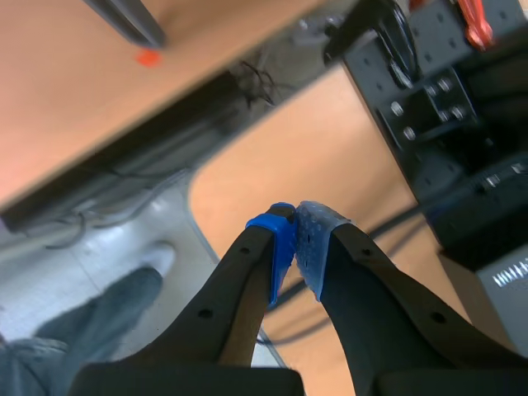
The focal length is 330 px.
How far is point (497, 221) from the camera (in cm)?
37.0
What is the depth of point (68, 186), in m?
0.551
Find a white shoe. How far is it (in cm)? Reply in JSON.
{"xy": [158, 256], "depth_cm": 109.4}
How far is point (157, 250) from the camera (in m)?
1.122
